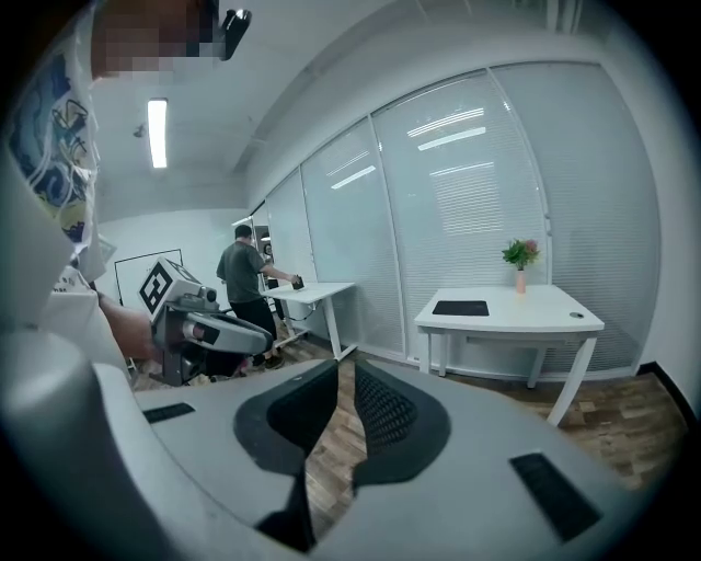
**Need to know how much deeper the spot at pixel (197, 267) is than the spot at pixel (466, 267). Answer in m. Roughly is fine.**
Approximately 1.7 meters.

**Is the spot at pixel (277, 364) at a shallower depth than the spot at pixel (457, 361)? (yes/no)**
No.

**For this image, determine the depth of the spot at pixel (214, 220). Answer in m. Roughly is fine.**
Approximately 3.0 meters.

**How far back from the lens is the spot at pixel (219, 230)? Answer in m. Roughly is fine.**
Approximately 3.1 meters.

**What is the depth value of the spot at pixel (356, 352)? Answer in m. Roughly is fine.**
Approximately 1.8 meters.

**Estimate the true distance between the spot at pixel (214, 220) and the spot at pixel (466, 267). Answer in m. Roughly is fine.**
Approximately 4.5 meters.

